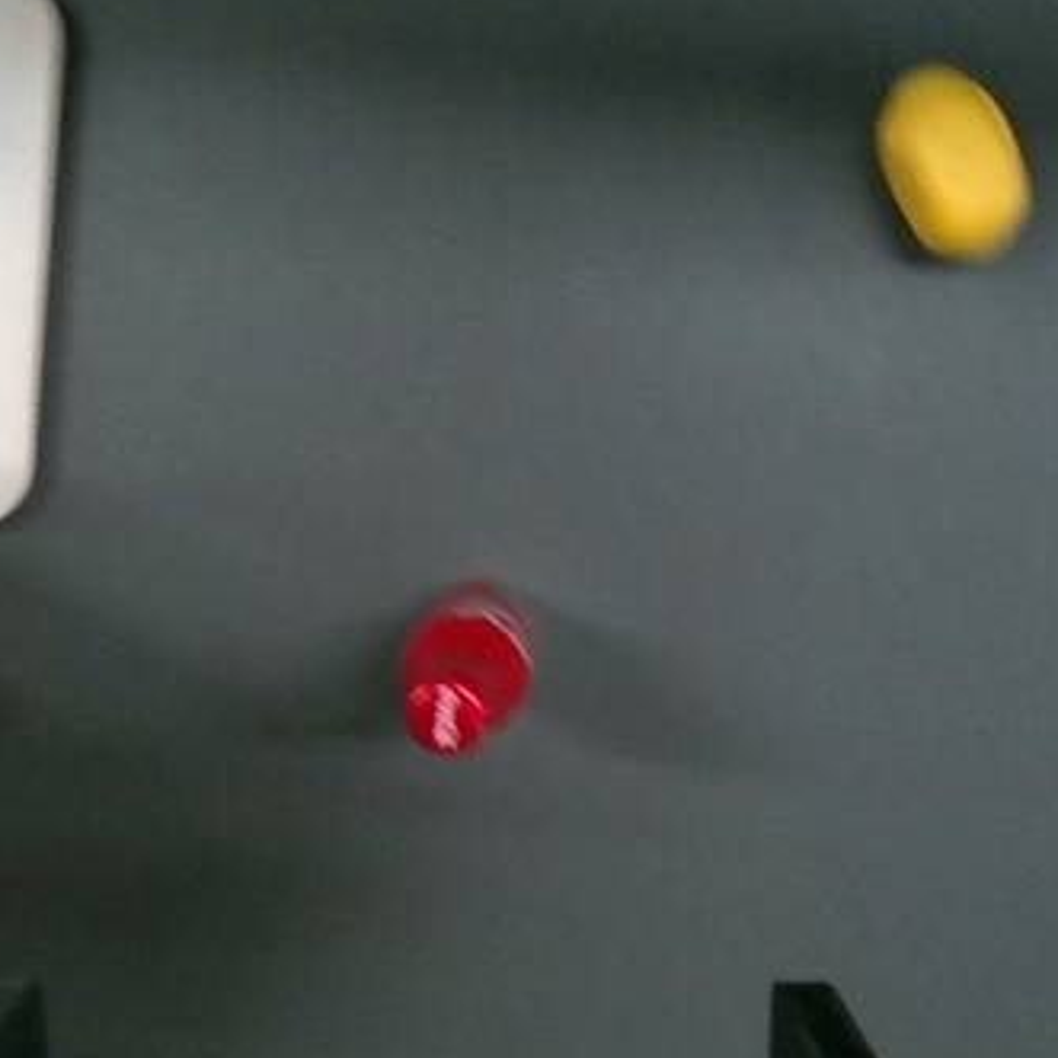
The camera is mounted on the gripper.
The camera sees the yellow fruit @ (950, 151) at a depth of 523 mm.
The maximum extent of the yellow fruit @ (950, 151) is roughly 87 mm.
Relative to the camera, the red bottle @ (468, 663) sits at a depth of 458 mm.
